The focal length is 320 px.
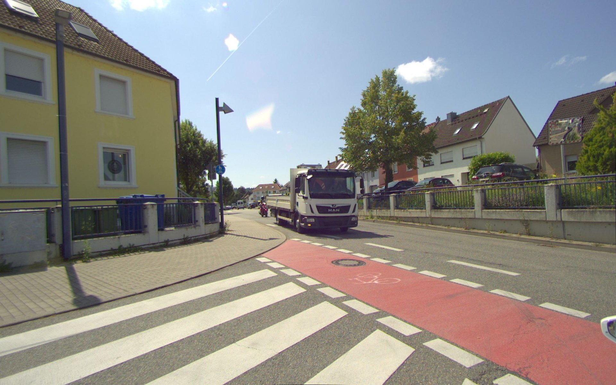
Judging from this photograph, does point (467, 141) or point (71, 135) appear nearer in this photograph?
point (71, 135)

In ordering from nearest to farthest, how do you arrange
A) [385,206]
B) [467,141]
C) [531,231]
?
[531,231]
[385,206]
[467,141]

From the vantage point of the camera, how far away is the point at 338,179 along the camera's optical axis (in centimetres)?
1423

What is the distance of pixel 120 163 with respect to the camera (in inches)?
676

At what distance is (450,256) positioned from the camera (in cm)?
750

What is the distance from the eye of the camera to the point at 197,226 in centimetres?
1114

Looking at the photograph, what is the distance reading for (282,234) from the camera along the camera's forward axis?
38.1ft

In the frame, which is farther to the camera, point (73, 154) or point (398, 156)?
point (398, 156)

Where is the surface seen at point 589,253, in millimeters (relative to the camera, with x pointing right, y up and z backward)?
(7210, -1472, -8172)

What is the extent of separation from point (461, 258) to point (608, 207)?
18.0ft

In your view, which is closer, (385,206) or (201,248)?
(201,248)

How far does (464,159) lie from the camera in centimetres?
3868

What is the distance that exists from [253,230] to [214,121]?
484cm

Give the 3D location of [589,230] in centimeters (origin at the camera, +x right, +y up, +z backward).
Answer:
(854, -105, -966)

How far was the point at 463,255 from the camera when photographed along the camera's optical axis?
304 inches

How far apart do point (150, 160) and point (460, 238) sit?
45.1 feet

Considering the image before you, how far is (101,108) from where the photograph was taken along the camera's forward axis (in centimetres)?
1347

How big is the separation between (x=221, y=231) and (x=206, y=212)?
51.0 inches

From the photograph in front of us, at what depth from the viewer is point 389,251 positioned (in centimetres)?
810

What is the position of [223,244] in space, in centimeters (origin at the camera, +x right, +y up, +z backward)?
(-257, -141, -930)

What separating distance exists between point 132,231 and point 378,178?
52.3 meters

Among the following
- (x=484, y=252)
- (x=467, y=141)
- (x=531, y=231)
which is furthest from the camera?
(x=467, y=141)

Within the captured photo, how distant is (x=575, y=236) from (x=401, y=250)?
6.22 meters
